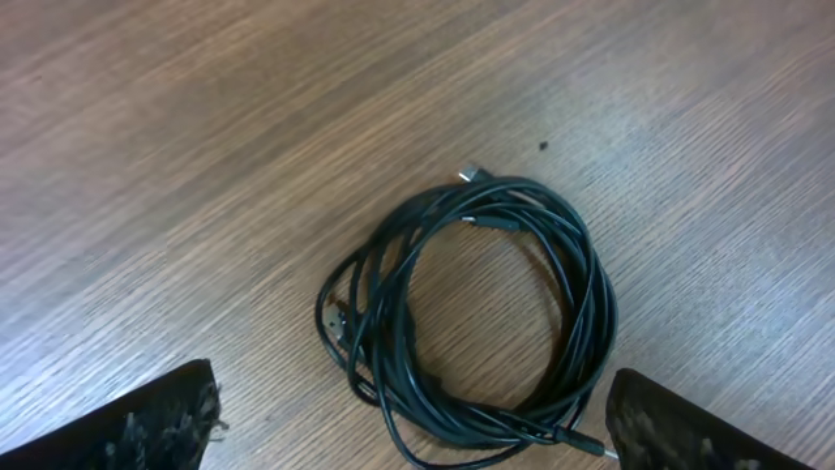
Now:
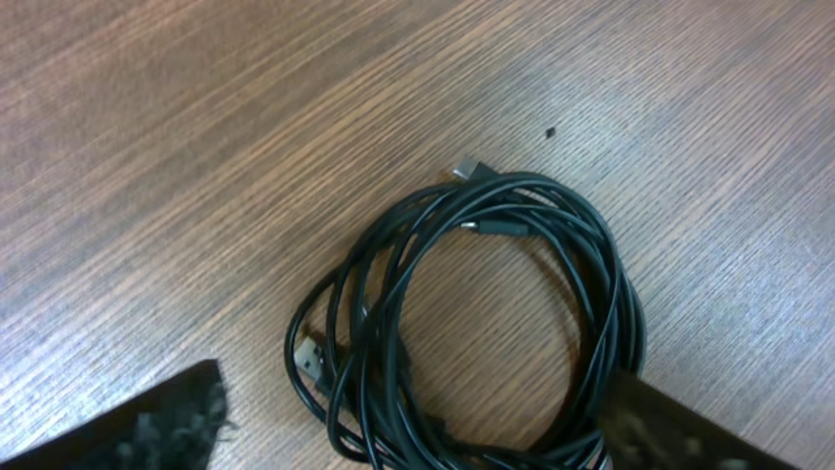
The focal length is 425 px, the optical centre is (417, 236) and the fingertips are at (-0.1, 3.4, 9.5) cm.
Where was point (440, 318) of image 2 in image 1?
[443, 295]
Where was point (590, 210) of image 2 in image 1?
[572, 214]
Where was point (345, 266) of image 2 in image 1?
[365, 248]
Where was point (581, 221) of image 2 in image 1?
[565, 221]
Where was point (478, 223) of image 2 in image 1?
[476, 218]
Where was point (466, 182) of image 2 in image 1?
[467, 183]
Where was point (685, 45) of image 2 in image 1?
[666, 74]
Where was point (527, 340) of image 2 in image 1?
[515, 319]
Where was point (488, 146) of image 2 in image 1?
[489, 155]
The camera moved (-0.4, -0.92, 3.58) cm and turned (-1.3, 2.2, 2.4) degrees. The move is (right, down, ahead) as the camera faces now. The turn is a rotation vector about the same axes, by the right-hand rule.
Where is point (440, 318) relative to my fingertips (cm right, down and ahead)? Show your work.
Match in image 1: (443, 295)
Lens distortion: small
Without the rotation = (443, 295) rotated by (1.3, -2.2, -2.4) degrees = (429, 284)
Parallax in y = 284 - 318 = -34 px
Pixels from centre = 284 - 236 = 48 px
Depth = (focal length * move down - pixels from centre * move ahead) / parallax = (425 * (-0.92) - 48 * 3.58) / (-34) = (-391 - 171.84) / (-34) = -562.84 / (-34) = 16.6 cm
Right of the camera = (x - centre x) * depth / focal length = (440 - 417) * 16.6 / 425 = 0.9 cm
Down from the camera = (y - centre y) * depth / focal length = (318 - 236) * 16.6 / 425 = 3.2 cm
Offset = (right, down, depth) - fingertips = (0.9, 3.2, 16.6) - (-0.1, 3.4, 9.5) = (1.0, -0.2, 7.1) cm
Is that point where the fingertips would close? no
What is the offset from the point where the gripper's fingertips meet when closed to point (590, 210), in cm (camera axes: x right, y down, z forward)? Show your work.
Match in image 1: (572, 214)
Lens distortion: small
Without the rotation = (572, 214) rotated by (1.3, -2.2, -2.4) degrees = (553, 199)
Parallax in x = 553 - 590 = -37 px
Pixels from centre = 553 - 417 = 136 px
Depth = (focal length * move right - pixels from centre * move ahead) / parallax = (425 * (-0.4) - 136 * 3.58) / (-37) = (-170 - 486.88) / (-37) = -656.88 / (-37) = 17.8 cm
Right of the camera = (x - centre x) * depth / focal length = (590 - 417) * 17.8 / 425 = 7.2 cm
Down from the camera = (y - centre y) * depth / focal length = (210 - 236) * 17.8 / 425 = -1.1 cm
Offset = (right, down, depth) - fingertips = (7.2, -1.1, 17.8) - (-0.1, 3.4, 9.5) = (7.3, -4.5, 8.3) cm
Is that point where the fingertips would close? no
